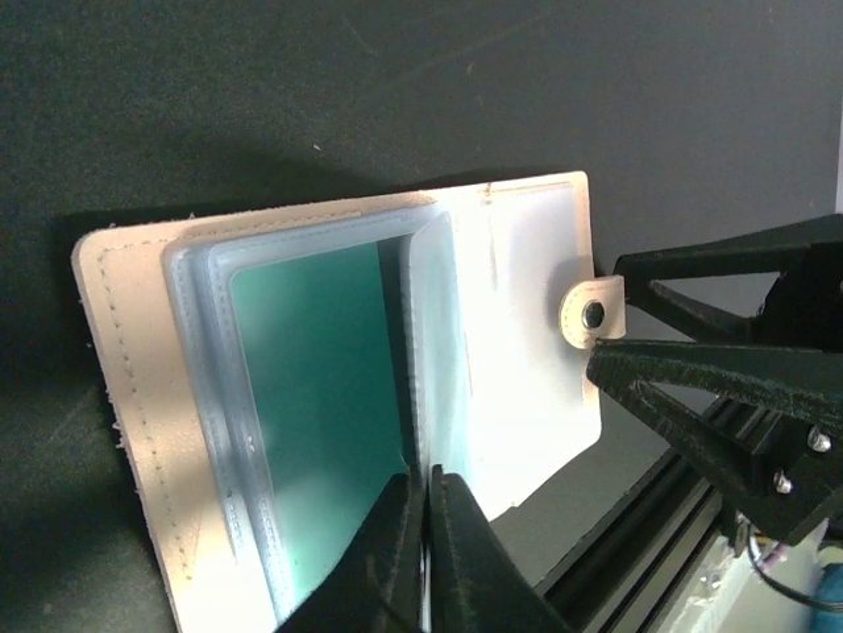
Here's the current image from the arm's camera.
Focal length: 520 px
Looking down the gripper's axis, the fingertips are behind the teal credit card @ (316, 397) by 1.9 centimeters.
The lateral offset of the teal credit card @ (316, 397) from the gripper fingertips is 2.3 centimeters to the left.
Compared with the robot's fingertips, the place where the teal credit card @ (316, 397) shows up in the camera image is higher.
